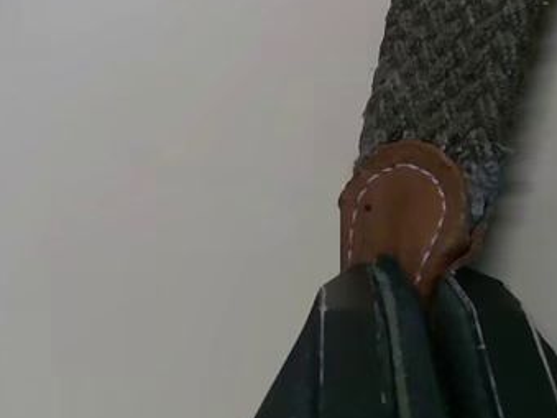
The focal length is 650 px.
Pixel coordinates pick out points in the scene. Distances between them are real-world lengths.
The Euclidean distance from the point at [273, 415] to the point at [556, 68] measures 7.8 centimeters.
The straight-line distance between the point at [416, 259] and the point at [526, 17] is 4.2 centimeters.
As the crow flies, the point at [556, 153] to the point at [313, 334] is 5.8 centimeters.
Along the camera's viewing axis, the point at [556, 153] is 10.4 centimeters out.
Measured from the camera, the point at [526, 17] is 9.7 centimeters away.
The point at [492, 333] appears at a camera distance of 6.9 centimeters.
In this image, the depth of the point at [273, 415] is roughly 6.5 centimeters.
